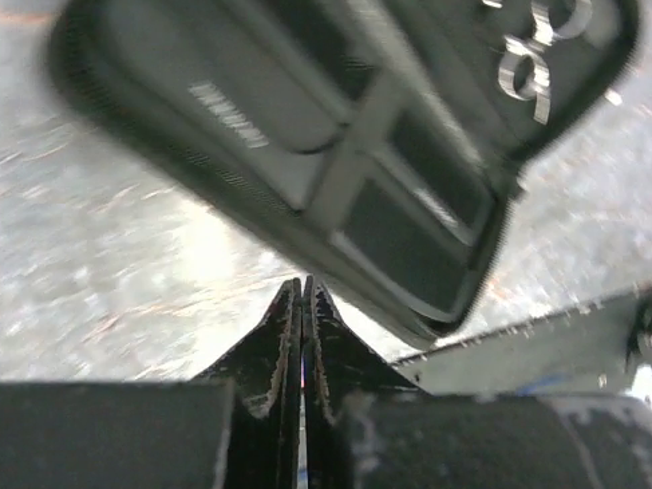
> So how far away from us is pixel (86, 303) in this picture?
20.4 centimeters.
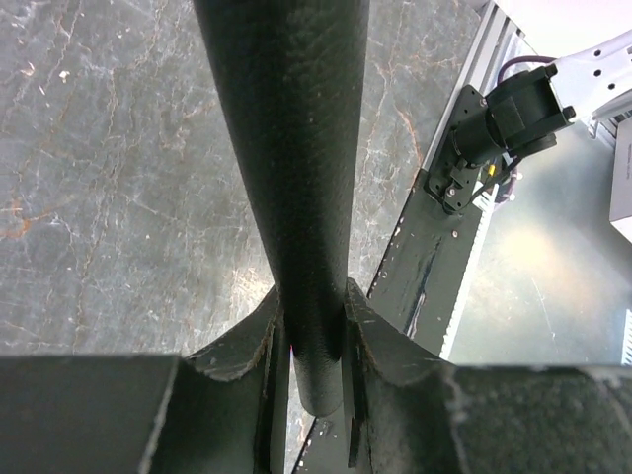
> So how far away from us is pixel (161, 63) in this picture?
37.0 centimeters.
